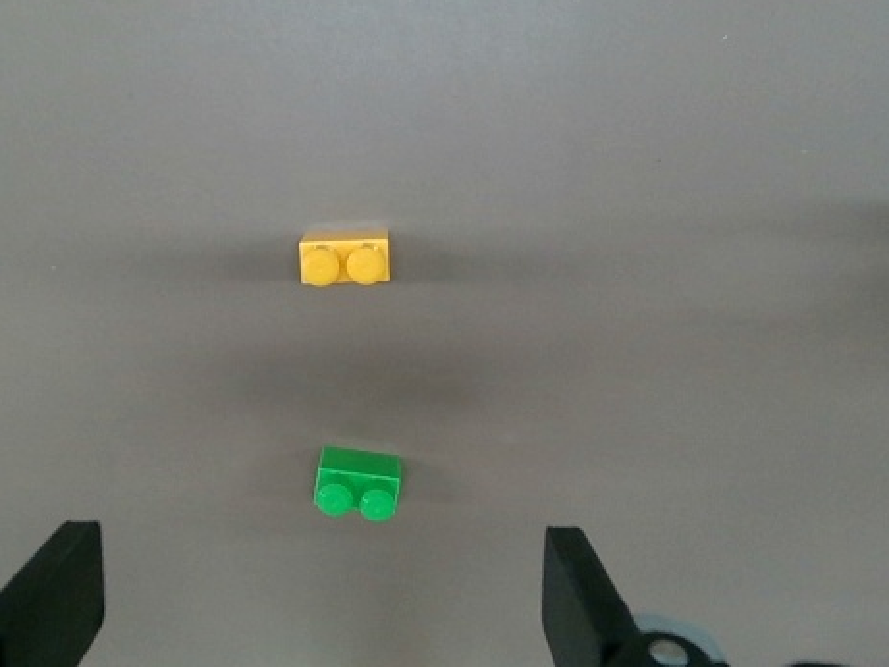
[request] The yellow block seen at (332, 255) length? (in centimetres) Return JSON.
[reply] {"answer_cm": 6.1}
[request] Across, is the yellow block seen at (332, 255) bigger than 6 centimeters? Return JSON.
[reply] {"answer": false}
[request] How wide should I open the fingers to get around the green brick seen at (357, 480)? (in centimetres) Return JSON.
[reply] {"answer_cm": 4.5}
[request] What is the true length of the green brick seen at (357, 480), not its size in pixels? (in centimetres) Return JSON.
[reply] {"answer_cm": 6.3}
